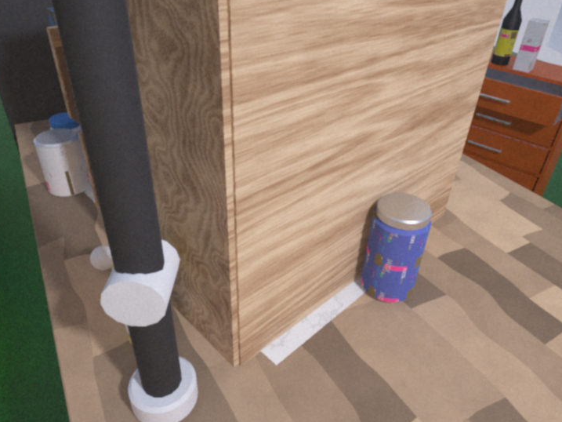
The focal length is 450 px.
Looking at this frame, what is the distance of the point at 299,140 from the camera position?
443mm

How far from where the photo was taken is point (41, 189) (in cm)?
87.1

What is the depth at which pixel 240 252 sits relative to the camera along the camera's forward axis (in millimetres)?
456

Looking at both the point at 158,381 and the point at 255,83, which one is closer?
the point at 255,83

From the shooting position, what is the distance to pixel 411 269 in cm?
61.5

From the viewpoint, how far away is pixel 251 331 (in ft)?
1.776

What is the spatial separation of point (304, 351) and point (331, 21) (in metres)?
0.397

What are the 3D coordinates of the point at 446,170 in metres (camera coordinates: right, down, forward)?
(0.284, -0.069, 0.757)

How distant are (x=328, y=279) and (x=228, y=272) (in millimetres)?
200

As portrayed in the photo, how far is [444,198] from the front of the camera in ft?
2.659

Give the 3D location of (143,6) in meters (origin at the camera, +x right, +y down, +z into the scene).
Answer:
(-0.121, -0.179, 0.393)

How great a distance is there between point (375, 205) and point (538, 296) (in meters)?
0.300

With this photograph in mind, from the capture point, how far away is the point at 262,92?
0.379 m

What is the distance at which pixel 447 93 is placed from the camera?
62.9 centimetres

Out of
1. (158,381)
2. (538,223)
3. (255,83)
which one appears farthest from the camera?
(538,223)

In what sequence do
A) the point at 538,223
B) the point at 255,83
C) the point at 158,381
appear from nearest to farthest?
the point at 255,83 → the point at 158,381 → the point at 538,223

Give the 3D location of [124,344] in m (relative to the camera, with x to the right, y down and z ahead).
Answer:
(-0.202, 0.172, 0.581)

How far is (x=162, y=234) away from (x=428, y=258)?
0.435m

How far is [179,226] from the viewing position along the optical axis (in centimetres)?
51.6

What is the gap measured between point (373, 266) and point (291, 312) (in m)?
0.136

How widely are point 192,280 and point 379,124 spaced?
0.297m
